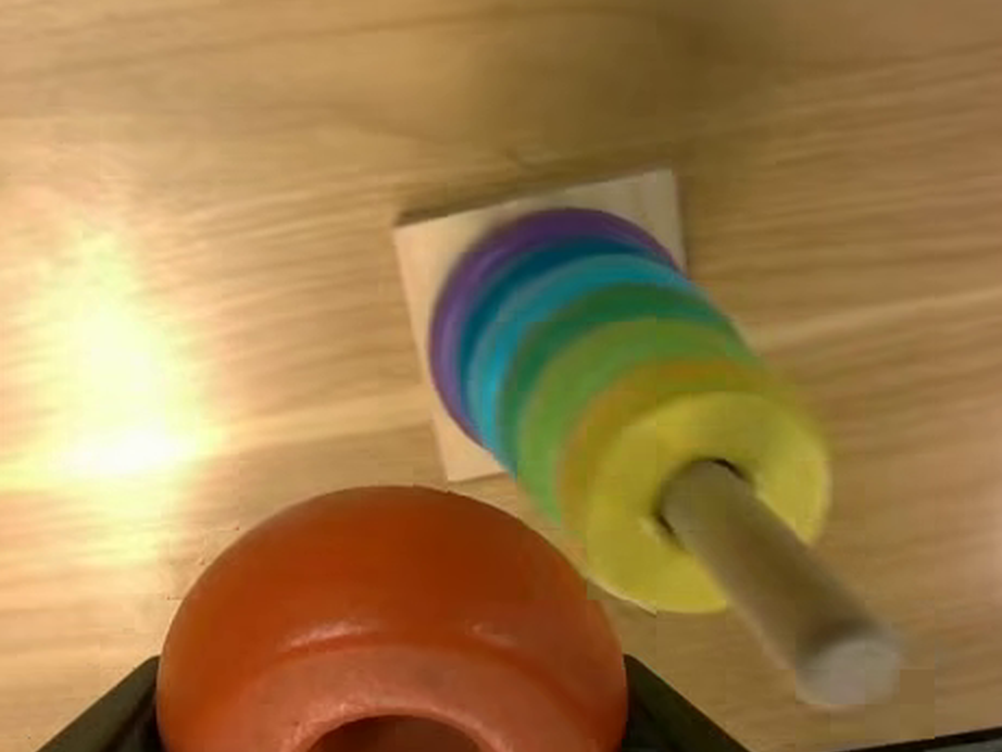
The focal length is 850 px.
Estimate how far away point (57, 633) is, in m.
0.32
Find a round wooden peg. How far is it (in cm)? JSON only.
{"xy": [768, 577], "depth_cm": 11.8}
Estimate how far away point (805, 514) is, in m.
0.15
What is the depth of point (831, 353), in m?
0.29
